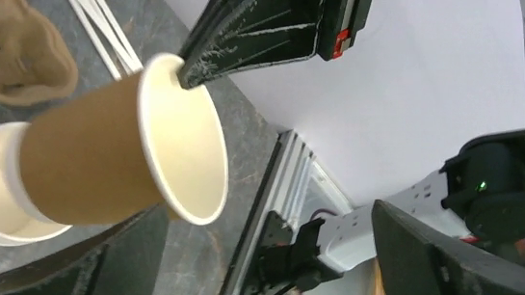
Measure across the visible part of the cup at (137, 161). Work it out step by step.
Actual size ≈ 10.6 cm
Edges: (38, 211), (219, 121)
Size in the image = sqrt((219 - 38)^2 + (211 - 121)^2) = 202 px
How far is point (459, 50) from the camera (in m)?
0.605
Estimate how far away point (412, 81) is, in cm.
66.4
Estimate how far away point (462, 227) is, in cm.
37.2
